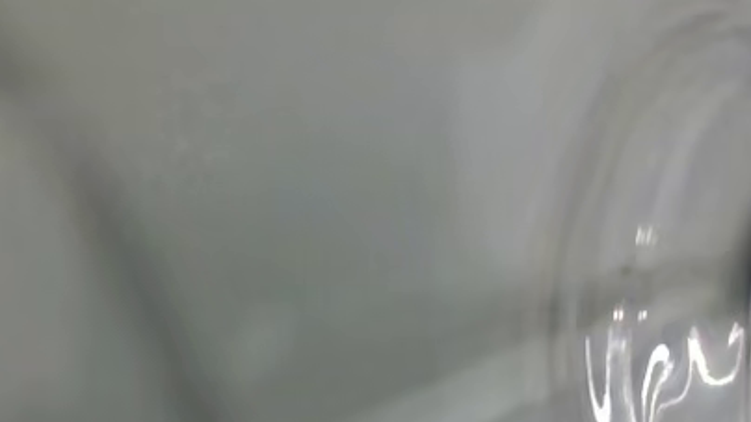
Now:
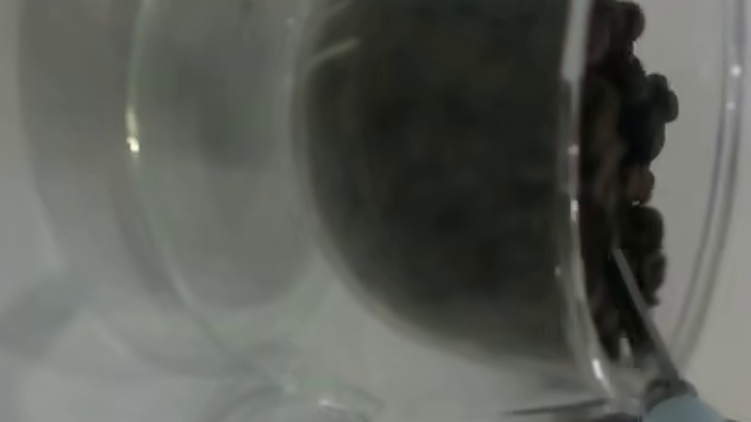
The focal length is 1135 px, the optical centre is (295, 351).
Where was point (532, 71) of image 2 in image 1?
out of view
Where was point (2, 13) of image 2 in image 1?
out of view
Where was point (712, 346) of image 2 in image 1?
out of view
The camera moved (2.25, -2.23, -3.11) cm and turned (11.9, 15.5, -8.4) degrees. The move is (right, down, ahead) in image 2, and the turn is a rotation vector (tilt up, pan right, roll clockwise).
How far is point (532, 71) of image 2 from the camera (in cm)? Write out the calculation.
Same point in image 1: out of view, so can't triangulate
Depth by eye ≈ 13.8 cm
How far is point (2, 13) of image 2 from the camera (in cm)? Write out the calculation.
Same point in image 1: out of view, so can't triangulate
Depth by eye ≈ 16.2 cm
